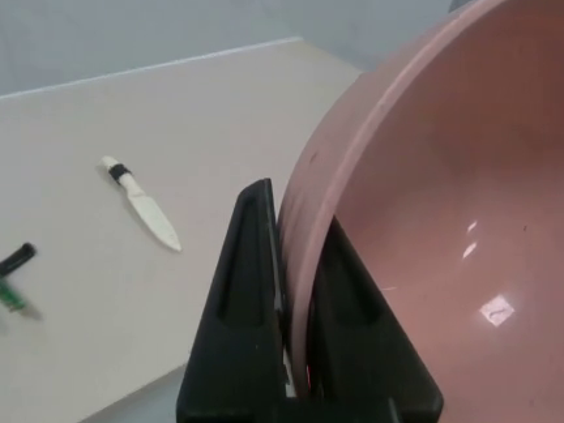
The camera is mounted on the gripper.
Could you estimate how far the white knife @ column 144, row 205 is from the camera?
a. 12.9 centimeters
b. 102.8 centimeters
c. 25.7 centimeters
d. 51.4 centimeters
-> d
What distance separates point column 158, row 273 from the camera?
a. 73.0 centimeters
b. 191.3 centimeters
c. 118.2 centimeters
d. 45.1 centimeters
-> d
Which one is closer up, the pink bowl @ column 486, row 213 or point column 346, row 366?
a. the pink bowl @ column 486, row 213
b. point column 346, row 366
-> b
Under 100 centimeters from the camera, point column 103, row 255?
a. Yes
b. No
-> a
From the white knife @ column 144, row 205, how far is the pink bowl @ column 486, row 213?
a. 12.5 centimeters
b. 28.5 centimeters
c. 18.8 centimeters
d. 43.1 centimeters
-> d
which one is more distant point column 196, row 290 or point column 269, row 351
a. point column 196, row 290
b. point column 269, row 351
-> a
